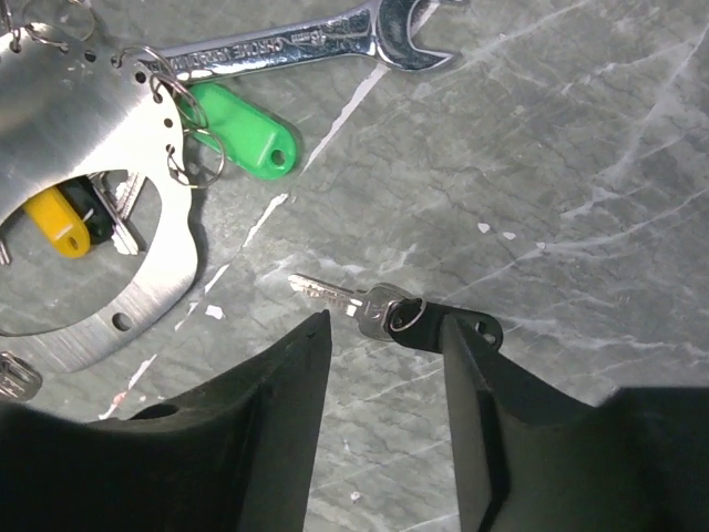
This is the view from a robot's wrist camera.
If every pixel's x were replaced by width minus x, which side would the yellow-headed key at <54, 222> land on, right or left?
right
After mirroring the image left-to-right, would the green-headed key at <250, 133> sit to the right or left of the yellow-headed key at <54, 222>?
left
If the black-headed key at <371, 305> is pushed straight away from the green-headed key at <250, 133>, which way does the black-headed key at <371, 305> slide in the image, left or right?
right
